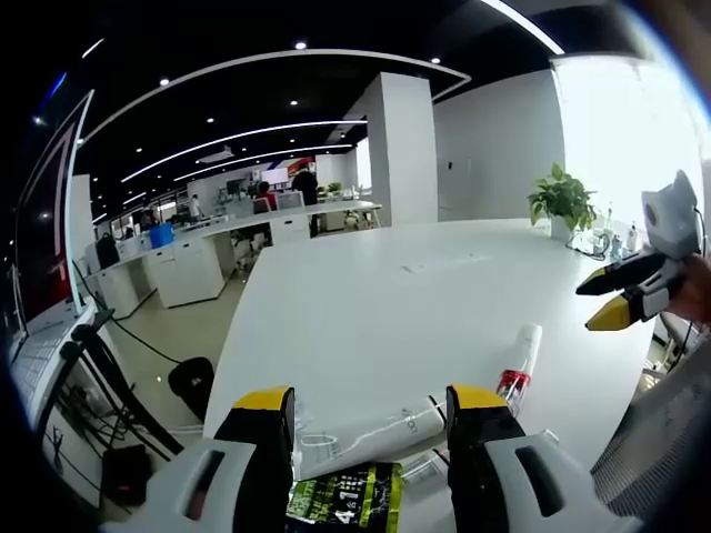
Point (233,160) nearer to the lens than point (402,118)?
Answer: no
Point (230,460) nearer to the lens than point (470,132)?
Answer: yes
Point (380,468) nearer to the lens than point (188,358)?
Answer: yes
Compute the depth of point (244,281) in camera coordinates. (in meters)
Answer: Depth: 2.60 metres.
